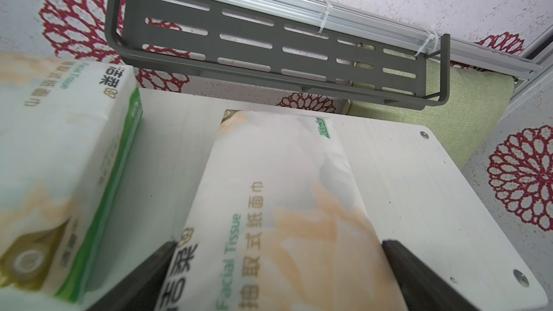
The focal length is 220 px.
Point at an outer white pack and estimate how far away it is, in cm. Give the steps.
Position in the image: (67, 110)
Edge pixels: (67, 60), (67, 300)
Size in pixels = 300 − 60 = 240 px
True size ≈ 12.6 cm
Depth = focal length × true size / size in pixels = 220 × 12.6 / 240 = 11.6 cm
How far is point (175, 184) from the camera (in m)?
0.162
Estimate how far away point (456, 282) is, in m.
0.169
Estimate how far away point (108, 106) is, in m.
0.128
